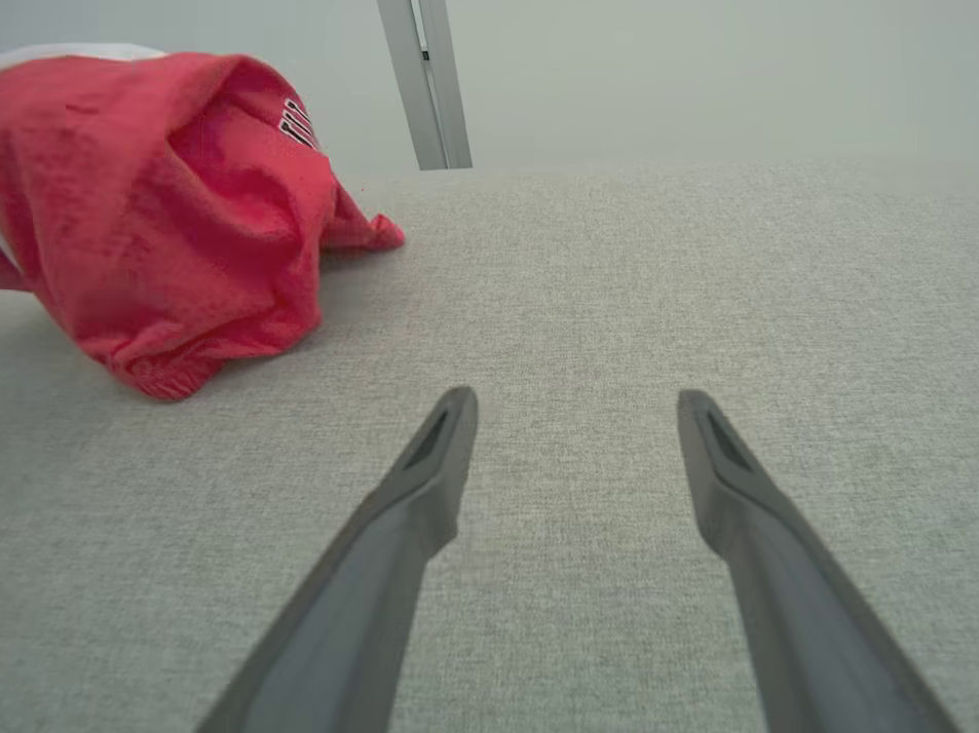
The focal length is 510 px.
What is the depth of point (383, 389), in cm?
21.1
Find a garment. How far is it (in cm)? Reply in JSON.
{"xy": [159, 200], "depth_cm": 17.3}
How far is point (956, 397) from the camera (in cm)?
19.7
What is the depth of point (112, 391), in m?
0.219
